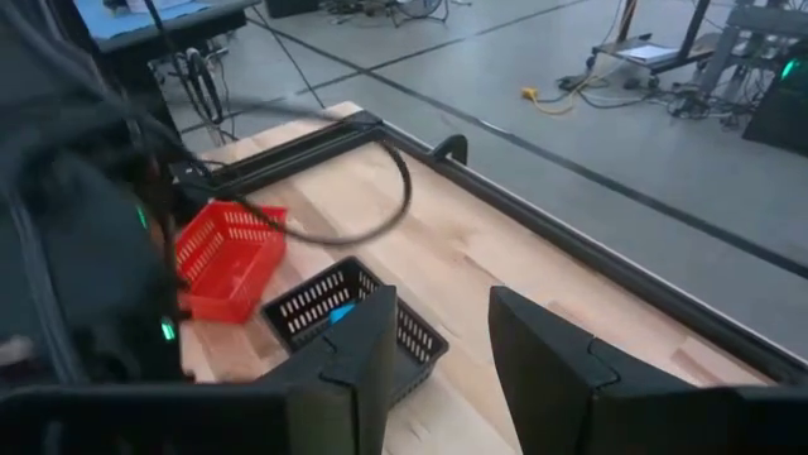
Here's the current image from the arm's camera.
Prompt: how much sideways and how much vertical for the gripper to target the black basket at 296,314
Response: 12.5 cm to the left / 17.6 cm down

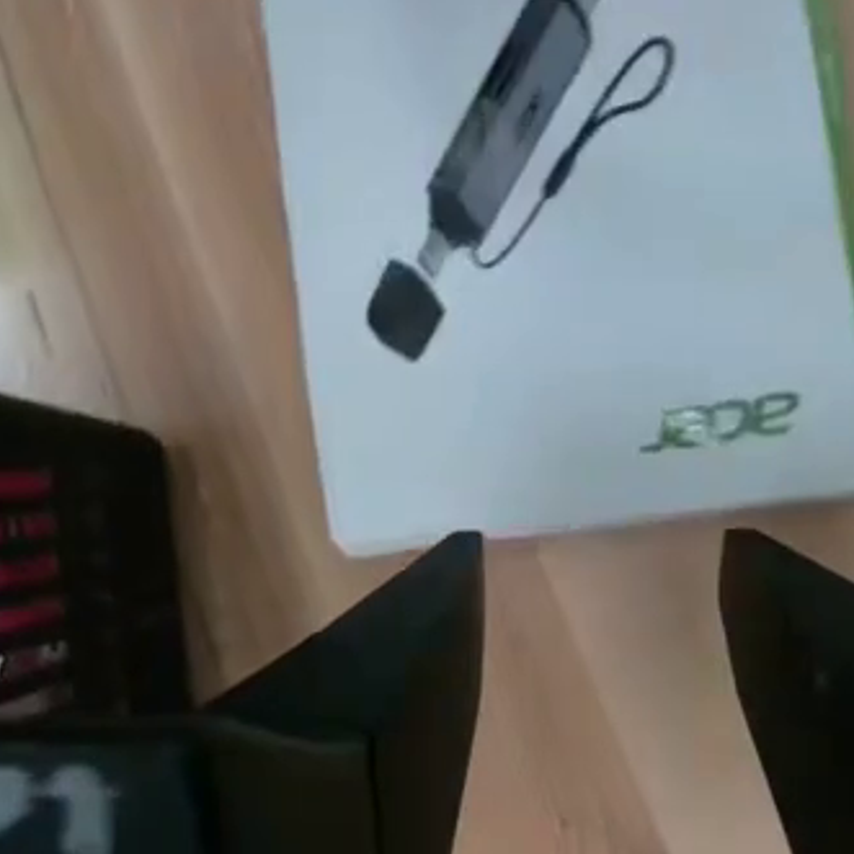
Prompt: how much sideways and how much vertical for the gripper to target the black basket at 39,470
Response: 9.4 cm to the left / 0.0 cm up

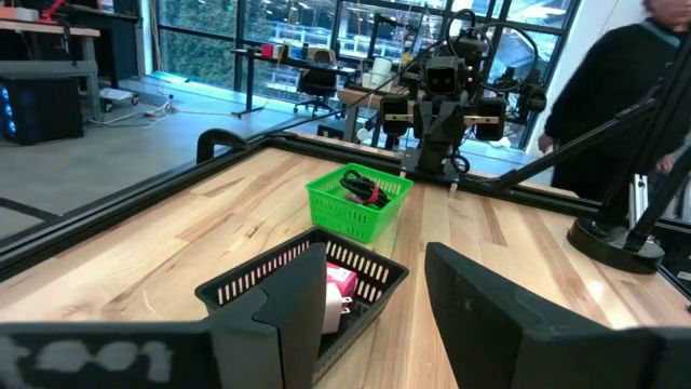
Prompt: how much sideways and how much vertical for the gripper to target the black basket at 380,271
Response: 2.2 cm to the right / 13.4 cm down

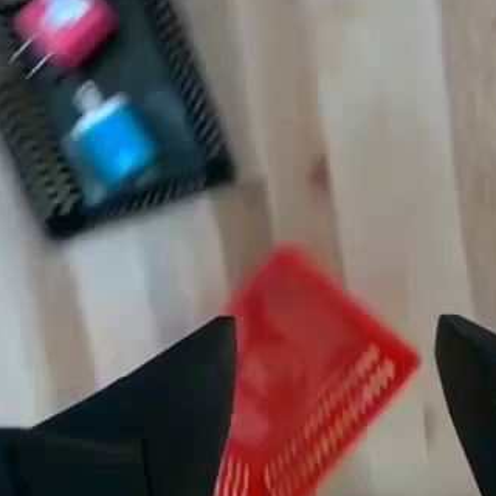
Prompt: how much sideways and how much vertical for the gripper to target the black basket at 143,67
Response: 10.8 cm to the left / 5.7 cm up

